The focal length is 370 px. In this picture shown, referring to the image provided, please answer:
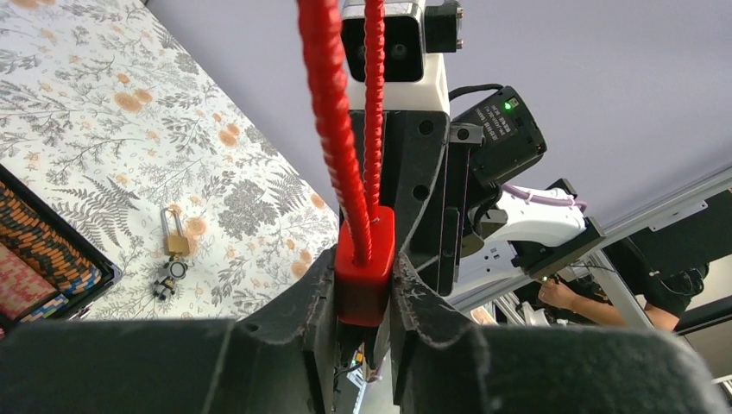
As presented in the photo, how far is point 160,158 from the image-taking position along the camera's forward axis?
1.948 ft

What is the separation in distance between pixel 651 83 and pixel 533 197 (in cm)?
46.4

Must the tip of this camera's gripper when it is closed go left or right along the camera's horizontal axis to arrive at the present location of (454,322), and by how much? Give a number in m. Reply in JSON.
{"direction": "right", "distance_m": 0.020}

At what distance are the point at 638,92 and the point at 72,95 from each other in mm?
938

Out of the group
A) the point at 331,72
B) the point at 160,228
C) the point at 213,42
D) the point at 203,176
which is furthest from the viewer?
the point at 213,42

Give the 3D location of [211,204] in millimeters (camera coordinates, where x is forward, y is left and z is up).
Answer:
(621, 262, 10)

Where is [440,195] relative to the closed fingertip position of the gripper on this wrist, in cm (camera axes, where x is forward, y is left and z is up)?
(4.4, -4.0, 2.7)

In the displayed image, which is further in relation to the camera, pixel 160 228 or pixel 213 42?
pixel 213 42

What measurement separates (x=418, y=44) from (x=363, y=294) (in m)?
0.132

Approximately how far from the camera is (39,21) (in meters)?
0.565

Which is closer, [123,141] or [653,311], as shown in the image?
[123,141]

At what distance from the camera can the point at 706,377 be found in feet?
0.103

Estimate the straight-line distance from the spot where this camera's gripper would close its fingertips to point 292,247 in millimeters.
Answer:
584

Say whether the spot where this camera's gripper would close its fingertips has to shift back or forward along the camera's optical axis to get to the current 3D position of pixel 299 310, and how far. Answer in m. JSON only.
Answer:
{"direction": "back", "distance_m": 0.065}

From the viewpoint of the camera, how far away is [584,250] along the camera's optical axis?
474 mm

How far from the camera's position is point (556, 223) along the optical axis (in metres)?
0.424

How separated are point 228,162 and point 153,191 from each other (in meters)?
0.179

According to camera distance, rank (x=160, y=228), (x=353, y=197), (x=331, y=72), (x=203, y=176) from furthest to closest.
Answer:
(x=203, y=176) → (x=160, y=228) → (x=353, y=197) → (x=331, y=72)

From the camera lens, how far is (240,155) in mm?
745

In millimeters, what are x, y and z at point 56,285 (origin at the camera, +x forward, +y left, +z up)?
(373, 316, -75)

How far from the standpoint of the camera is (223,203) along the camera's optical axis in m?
0.641

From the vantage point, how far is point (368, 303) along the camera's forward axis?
0.399 ft

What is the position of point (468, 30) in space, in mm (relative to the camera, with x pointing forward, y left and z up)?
(694, -189, 339)

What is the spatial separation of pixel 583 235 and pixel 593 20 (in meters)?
0.422

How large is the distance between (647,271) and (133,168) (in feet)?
3.559

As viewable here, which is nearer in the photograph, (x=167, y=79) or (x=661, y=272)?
(x=167, y=79)

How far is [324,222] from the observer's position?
2.763 feet
